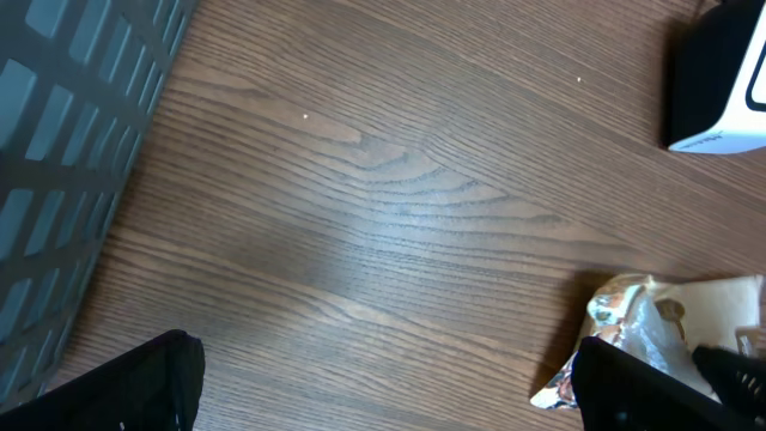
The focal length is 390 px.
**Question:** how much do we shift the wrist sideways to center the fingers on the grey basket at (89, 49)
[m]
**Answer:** Should be 0.104 metres left.

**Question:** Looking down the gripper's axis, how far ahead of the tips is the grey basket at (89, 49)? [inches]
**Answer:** The grey basket at (89, 49) is 3.0 inches ahead.

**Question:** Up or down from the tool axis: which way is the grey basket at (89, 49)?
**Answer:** Shift up.

